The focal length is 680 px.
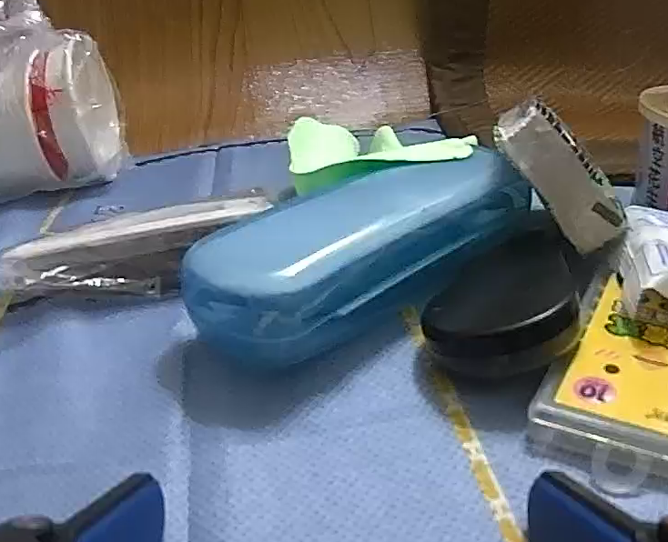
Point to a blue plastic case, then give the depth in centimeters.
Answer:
[349, 256], 19.3 centimeters

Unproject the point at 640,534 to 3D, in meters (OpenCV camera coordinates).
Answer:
(0.048, 0.040, 0.092)

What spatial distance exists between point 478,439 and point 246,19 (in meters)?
0.349

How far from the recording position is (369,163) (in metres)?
0.249

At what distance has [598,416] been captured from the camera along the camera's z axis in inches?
6.26

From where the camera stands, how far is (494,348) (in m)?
0.176

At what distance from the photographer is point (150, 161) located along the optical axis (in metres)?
0.388

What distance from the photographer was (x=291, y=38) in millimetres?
440

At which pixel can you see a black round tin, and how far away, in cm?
(503,311), 18.5 cm

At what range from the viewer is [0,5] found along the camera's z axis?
0.355 meters

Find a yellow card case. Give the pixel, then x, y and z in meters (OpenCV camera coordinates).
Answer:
(644, 393), at (0.082, 0.031, 0.164)

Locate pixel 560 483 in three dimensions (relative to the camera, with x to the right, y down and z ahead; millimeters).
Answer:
(44, 41, 122)

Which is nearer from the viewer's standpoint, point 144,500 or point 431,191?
point 144,500

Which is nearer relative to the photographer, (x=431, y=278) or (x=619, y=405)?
(x=619, y=405)

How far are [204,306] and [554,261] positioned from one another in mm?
109

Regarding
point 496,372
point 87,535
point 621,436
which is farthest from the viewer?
point 496,372

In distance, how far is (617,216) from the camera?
0.715 feet

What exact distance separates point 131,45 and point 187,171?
12.4cm

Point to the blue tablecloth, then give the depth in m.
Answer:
(321,484), 0.160 m

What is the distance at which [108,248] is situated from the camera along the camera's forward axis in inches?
9.24

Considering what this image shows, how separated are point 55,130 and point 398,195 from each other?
20.5cm
